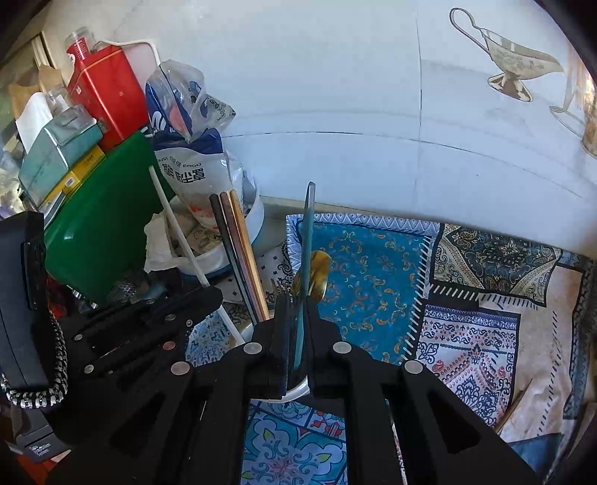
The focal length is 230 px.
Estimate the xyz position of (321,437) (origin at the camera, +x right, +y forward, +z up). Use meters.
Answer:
(0.036, 0.205, -0.228)

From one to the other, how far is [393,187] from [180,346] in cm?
29.0

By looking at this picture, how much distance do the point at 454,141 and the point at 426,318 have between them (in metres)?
0.22

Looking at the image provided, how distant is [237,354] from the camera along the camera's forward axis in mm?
72

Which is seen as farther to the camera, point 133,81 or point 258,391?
point 133,81

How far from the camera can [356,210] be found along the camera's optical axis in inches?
13.22

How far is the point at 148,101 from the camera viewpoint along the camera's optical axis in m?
0.17

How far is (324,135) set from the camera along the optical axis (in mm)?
259

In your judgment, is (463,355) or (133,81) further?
(133,81)

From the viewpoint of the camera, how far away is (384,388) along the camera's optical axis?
0.204 feet

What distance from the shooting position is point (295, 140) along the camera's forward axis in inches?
11.18

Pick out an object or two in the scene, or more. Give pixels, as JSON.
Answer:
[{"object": "red tin", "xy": [107, 93]}, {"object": "teal chopstick", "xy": [306, 242]}, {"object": "cup", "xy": [299, 391]}, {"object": "white chopstick", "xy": [175, 222]}]

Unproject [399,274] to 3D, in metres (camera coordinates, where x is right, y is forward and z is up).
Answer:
(0.155, 0.306, -0.041)

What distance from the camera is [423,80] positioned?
0.15 m

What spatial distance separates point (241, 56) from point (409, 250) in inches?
13.97

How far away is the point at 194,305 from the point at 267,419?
0.21 metres

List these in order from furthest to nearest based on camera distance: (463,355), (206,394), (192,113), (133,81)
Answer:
(133,81), (463,355), (192,113), (206,394)

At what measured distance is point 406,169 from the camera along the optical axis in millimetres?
246
